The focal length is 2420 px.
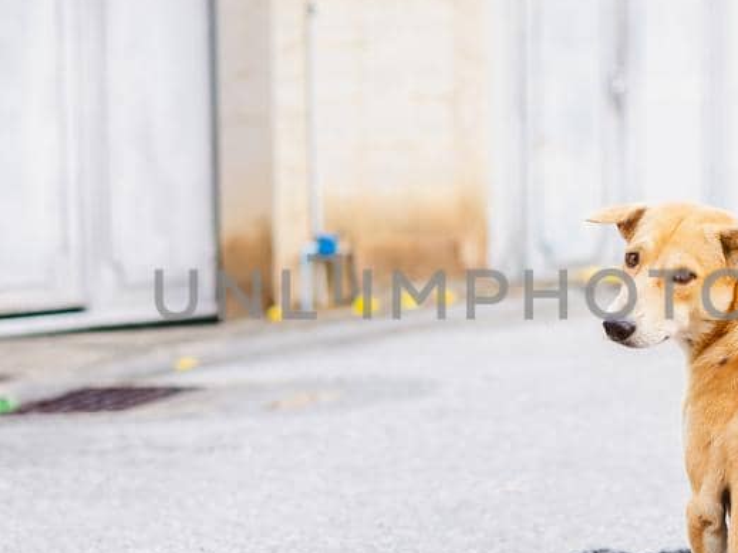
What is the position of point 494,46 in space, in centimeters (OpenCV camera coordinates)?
(75, -139, 1457)

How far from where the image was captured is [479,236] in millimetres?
14408

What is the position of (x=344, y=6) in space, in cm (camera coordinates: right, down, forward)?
(-13, -149, 1340)

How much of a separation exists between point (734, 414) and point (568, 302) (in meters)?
9.06

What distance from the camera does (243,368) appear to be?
11097mm

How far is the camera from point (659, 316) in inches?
193

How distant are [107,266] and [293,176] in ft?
3.80

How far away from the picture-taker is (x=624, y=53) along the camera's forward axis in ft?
50.6

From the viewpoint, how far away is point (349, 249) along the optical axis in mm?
13464

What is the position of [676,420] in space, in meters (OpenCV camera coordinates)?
(1.15, 0.54, 9.06)

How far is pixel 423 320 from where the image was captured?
42.0 feet

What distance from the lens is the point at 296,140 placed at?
13.1 meters

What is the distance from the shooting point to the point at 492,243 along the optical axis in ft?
48.3

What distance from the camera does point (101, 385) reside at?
34.9 ft
